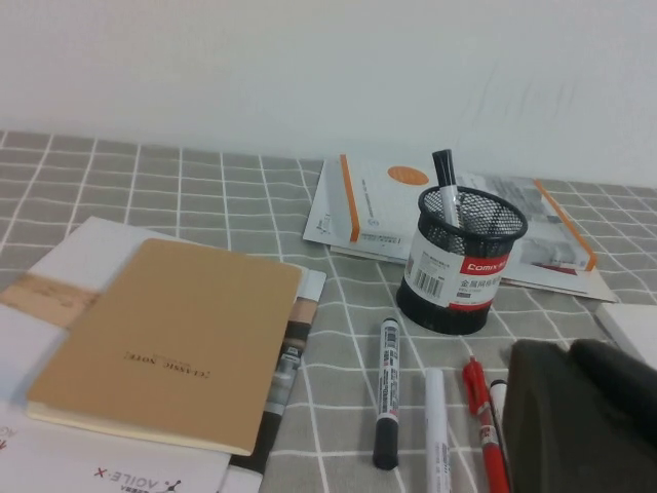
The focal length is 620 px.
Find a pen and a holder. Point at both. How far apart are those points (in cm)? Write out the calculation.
Pen: pixel (447, 184), depth ≈ 52.2 cm
Holder: pixel (459, 267), depth ≈ 50.6 cm
Offset in the image plane ≈ 7.0 cm
Depth offset = 52.2 - 50.6 = 1.6 cm
Distance = √(offset in the image plane² + depth offset²) = √(7.0² + 1.6²) = 7.2 cm
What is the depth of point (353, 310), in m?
0.543
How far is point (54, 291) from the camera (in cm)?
50.3
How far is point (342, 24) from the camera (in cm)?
73.5
